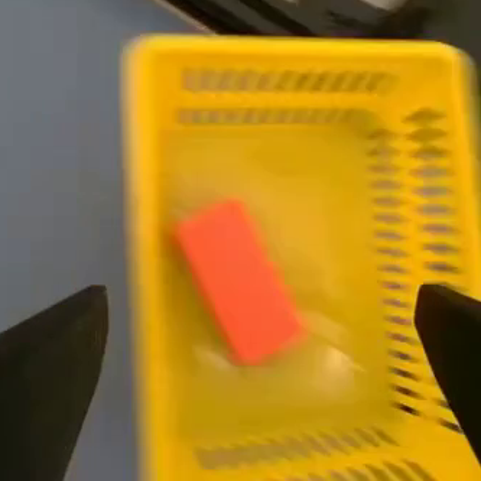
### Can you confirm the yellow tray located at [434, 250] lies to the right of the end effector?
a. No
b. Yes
b

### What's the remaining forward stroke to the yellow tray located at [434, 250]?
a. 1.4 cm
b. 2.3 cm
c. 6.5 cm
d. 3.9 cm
c

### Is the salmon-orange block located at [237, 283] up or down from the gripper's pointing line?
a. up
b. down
b

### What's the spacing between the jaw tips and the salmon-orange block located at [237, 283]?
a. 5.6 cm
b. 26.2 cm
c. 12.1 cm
a

